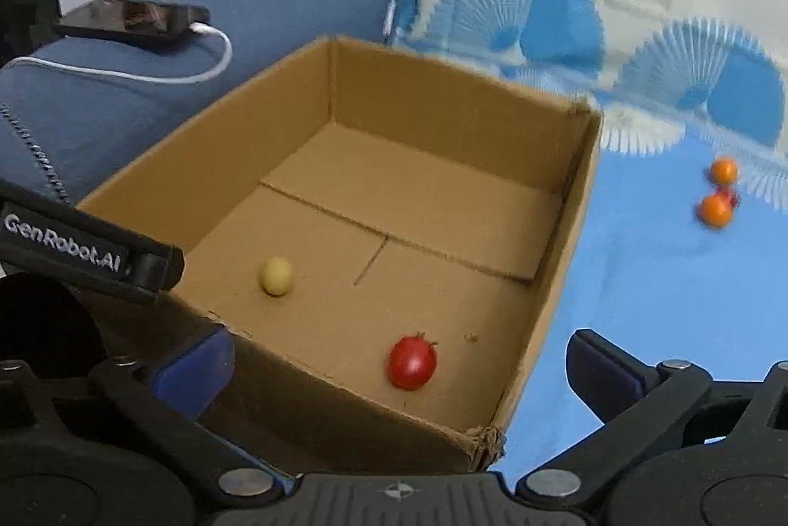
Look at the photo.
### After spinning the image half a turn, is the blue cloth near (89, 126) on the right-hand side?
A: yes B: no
A

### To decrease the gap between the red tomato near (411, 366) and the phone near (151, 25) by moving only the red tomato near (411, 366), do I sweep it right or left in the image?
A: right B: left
B

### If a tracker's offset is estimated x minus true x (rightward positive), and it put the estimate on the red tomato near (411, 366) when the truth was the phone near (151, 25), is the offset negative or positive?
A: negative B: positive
B

